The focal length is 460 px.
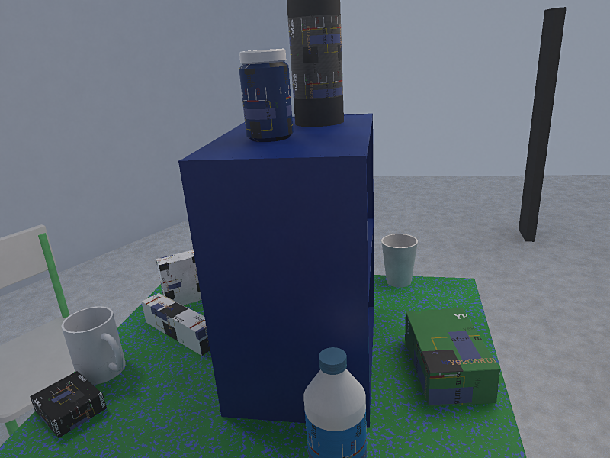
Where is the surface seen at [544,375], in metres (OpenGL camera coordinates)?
(1.056, -0.645, -2.032)

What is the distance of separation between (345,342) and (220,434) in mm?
225

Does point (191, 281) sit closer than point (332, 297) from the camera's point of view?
No

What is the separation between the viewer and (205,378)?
2.447 feet

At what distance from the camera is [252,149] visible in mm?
558

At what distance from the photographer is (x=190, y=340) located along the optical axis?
811 millimetres

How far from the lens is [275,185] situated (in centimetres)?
51.9

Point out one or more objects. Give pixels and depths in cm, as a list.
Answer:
- jar (266, 95): 57.1 cm
- box (451, 358): 66.2 cm
- mug (94, 344): 72.6 cm
- cup (399, 259): 94.6 cm

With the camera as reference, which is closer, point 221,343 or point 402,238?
point 221,343

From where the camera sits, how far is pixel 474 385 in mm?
645

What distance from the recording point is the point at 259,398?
0.642m

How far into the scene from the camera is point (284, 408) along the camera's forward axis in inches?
25.26

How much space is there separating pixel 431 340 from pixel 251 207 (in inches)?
14.34

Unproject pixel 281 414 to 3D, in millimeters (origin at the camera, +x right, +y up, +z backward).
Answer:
(-33, -260, -646)

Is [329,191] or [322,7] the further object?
[322,7]

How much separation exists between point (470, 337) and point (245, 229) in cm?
39.6

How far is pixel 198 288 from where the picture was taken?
97.1 centimetres

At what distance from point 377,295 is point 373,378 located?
10.00 inches
